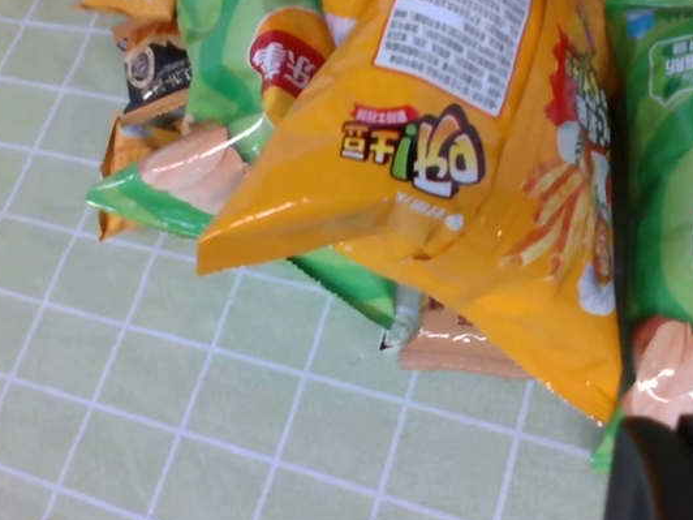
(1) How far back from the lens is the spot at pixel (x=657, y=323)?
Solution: Somewhere near 284 mm.
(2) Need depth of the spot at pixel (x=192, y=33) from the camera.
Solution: Somewhere near 354 mm.
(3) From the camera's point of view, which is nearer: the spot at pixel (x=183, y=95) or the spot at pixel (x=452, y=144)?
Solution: That would be the spot at pixel (x=452, y=144).
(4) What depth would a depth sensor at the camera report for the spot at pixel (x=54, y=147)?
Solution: About 433 mm.
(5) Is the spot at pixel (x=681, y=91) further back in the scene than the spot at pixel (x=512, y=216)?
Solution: Yes
